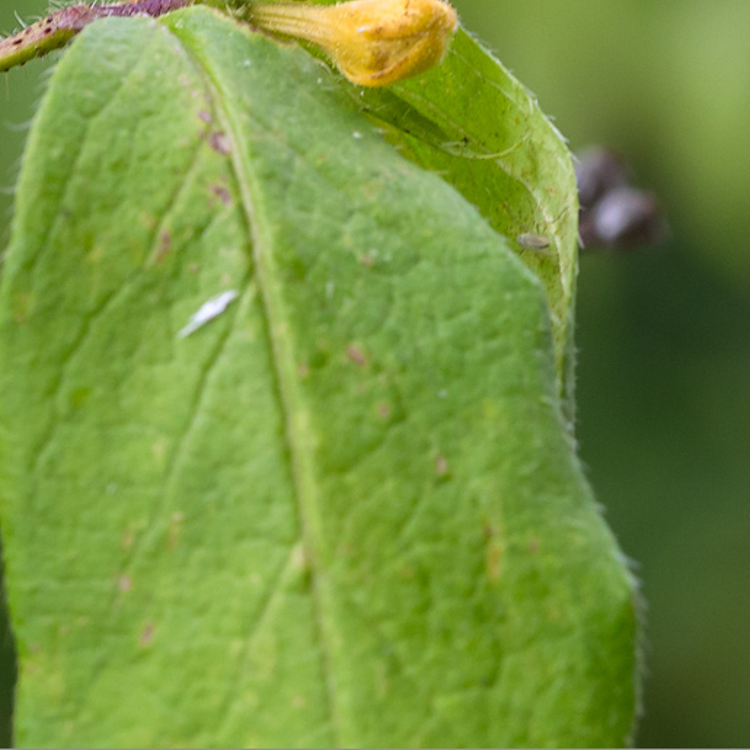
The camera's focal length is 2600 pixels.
the green leaf @ (283, 428) aperture needed:
3.6 cm.
sensor-to-green leaf @ (283, 428) distance:
11.9 cm.
